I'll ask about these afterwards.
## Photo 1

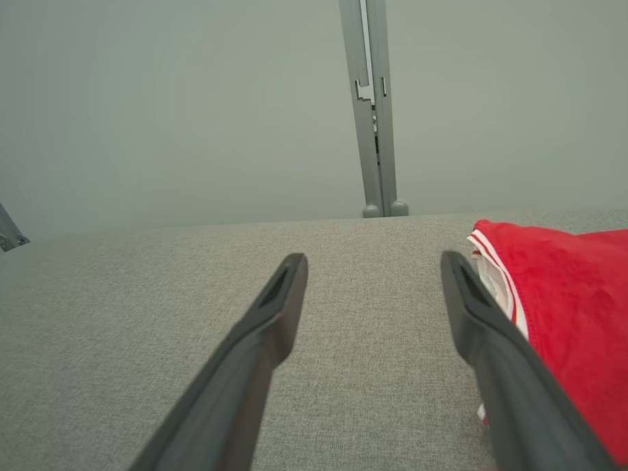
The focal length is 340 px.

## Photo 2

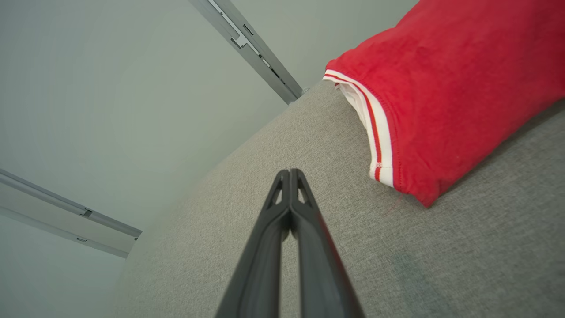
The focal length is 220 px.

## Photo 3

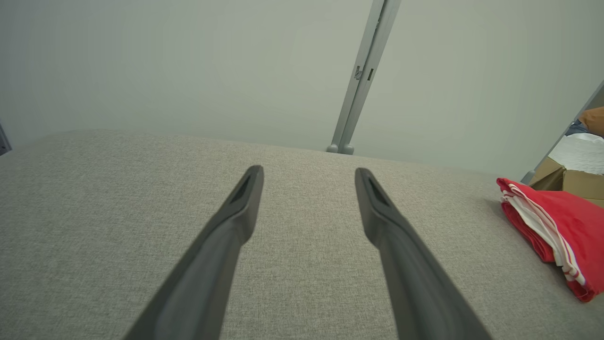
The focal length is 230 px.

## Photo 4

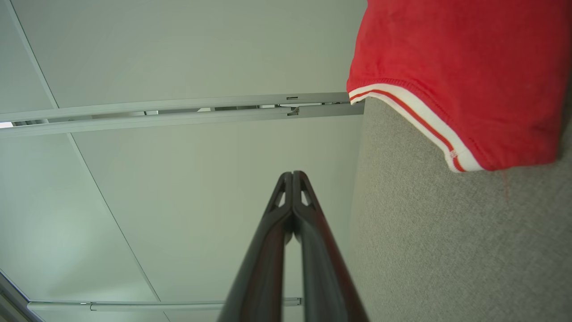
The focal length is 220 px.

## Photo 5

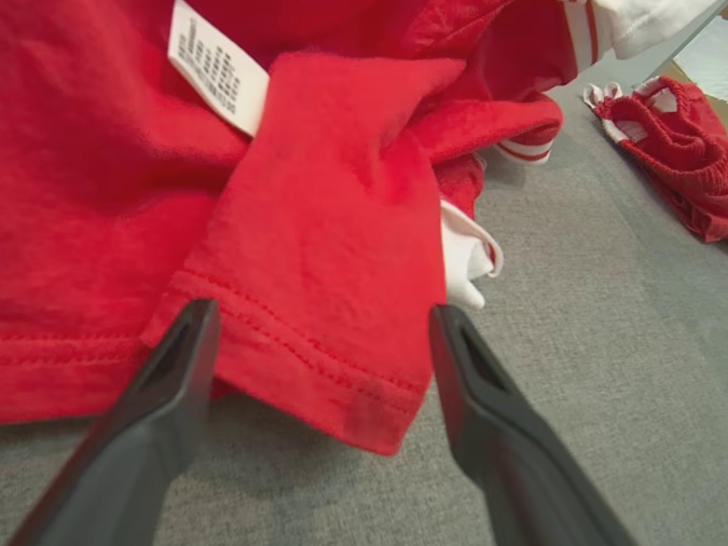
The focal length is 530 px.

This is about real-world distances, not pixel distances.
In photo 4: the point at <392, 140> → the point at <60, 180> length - 40.7 inches
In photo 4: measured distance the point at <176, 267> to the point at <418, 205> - 40.8 inches
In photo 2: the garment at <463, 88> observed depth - 5.7 inches
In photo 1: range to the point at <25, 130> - 29.6 inches
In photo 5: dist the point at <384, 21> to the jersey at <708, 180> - 9.8 inches
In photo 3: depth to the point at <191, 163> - 12.3 inches
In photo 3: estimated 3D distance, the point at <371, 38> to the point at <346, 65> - 3.6 inches
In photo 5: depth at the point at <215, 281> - 4.5 inches
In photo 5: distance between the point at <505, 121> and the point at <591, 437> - 5.2 inches
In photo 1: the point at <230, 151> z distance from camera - 27.9 inches
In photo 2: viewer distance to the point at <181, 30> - 21.6 inches
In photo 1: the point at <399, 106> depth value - 23.8 inches
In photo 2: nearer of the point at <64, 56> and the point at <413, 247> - The point at <413, 247>
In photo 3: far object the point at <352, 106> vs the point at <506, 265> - The point at <352, 106>
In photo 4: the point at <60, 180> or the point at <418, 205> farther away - The point at <60, 180>
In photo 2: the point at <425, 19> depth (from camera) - 7.1 inches
